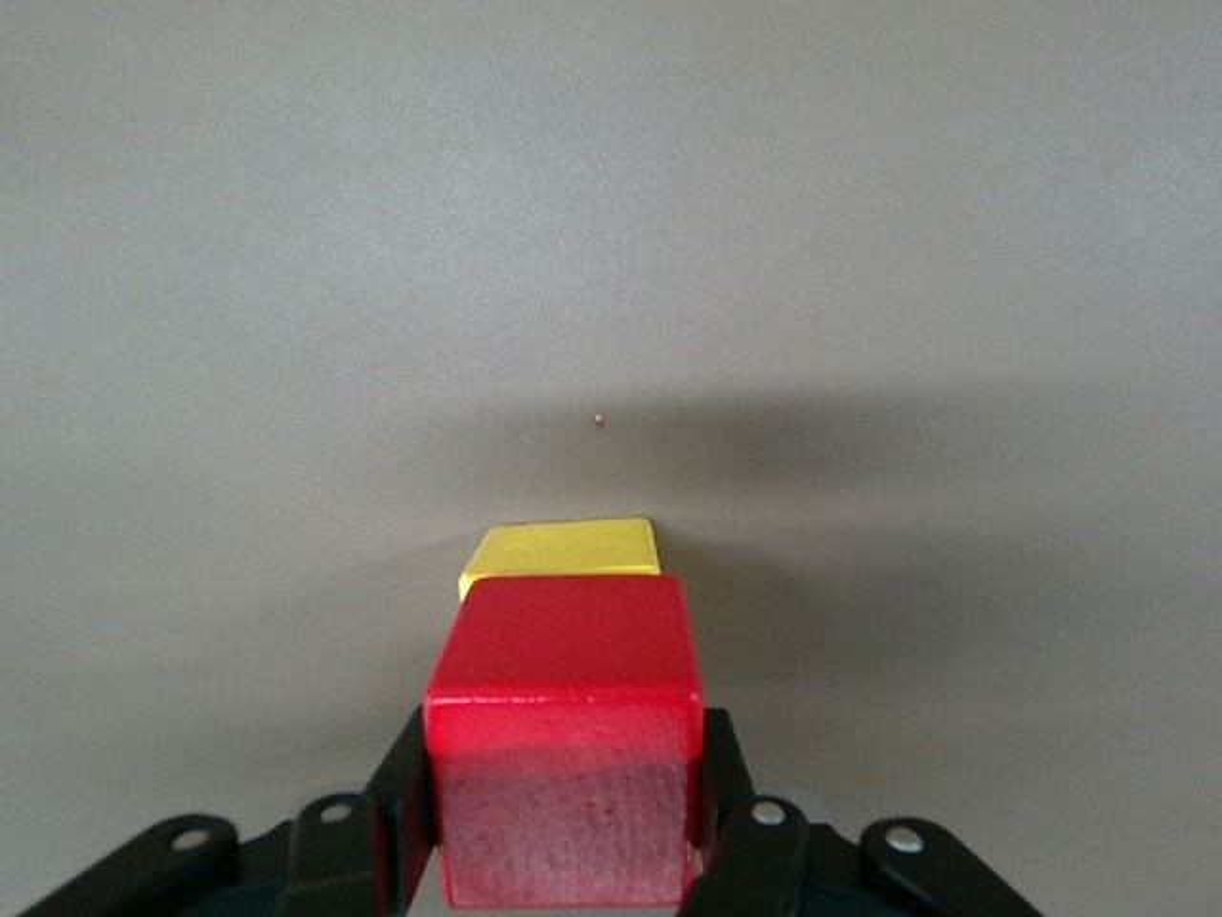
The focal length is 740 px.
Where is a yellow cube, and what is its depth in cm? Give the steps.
Pixel: (558, 551)
Endpoints: (466, 565), (655, 539)
Apparent size = √((655 − 466)² + (565 − 539)²) = 191 px
Physical size ≈ 5.2 cm
Distance = focal length × physical size ÷ apparent size = 740 × 5.2 ÷ 191 = 20.1 cm
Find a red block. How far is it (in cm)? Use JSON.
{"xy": [564, 734], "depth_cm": 13.3}
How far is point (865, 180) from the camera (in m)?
0.205
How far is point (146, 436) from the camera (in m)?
0.220
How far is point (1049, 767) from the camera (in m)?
0.242
